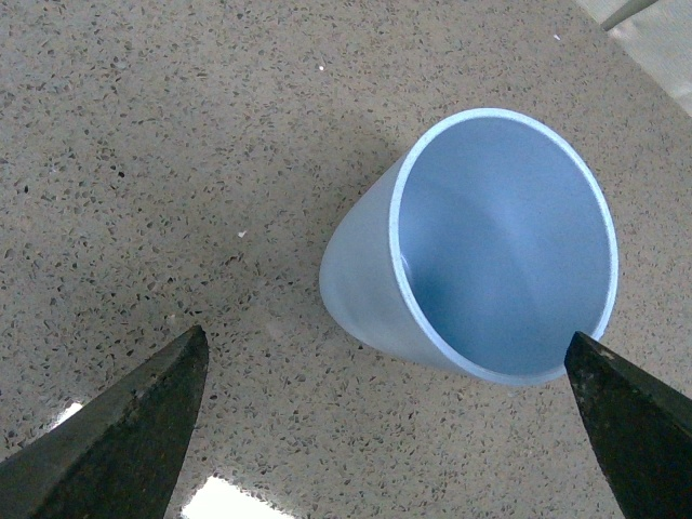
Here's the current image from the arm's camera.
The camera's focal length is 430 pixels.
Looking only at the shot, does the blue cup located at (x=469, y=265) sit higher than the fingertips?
Yes.

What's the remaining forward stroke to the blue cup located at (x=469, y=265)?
81 mm.

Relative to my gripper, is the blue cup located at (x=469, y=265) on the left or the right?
Right.

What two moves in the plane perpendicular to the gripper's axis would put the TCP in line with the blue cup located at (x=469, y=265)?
44 mm right, 22 mm down.

